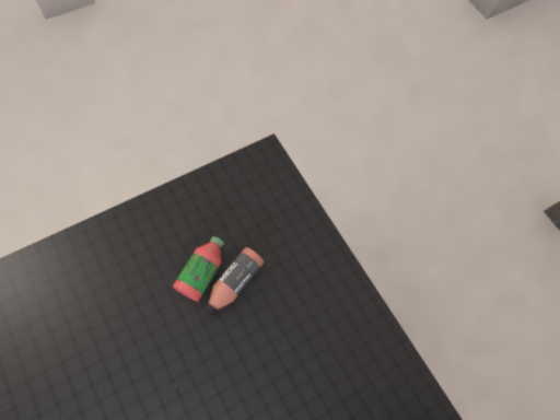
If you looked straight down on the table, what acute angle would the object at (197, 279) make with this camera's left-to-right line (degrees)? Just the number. 63
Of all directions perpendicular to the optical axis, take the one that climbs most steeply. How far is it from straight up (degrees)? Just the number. 67
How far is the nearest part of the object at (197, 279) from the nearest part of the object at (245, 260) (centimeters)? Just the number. 1.2
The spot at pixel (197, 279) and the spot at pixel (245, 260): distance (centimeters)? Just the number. 11.1
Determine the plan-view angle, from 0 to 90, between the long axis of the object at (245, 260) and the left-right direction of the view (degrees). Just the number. 53
